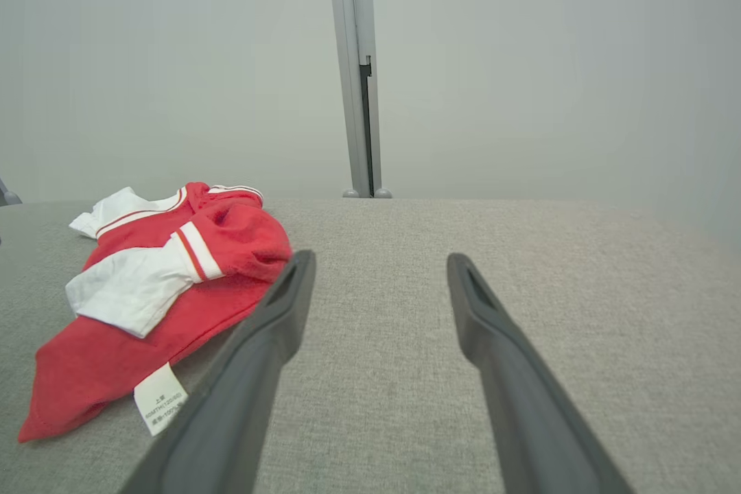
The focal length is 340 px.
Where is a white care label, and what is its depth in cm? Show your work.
Location: (159, 393)
Opposite edges: (140, 411), (182, 386)
Size in pixels = √((182 − 140)² + (411 − 386)²) = 49 px
Real size ≈ 2.6 cm
Depth = focal length × real size / size in pixels = 340 × 2.6 / 49 = 18.0 cm
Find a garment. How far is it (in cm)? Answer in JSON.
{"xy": [190, 256], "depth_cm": 21.3}
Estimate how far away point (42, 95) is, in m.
0.704
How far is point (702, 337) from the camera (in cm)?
22.4
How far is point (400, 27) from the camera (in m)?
0.568
